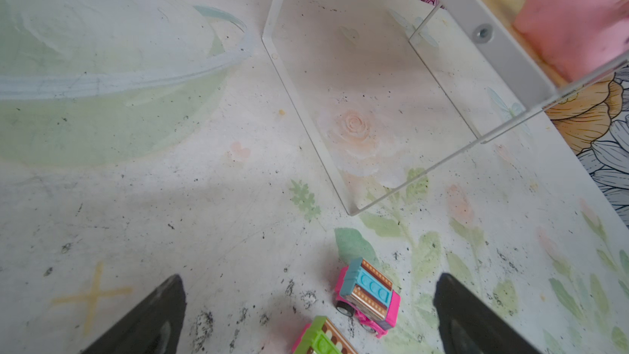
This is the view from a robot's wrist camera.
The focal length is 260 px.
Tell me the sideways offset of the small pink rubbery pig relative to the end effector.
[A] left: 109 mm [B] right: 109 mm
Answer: [B] right: 109 mm
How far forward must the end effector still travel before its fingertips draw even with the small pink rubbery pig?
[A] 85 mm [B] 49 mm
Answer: [B] 49 mm
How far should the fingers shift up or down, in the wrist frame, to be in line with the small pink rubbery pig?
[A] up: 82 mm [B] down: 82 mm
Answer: [A] up: 82 mm
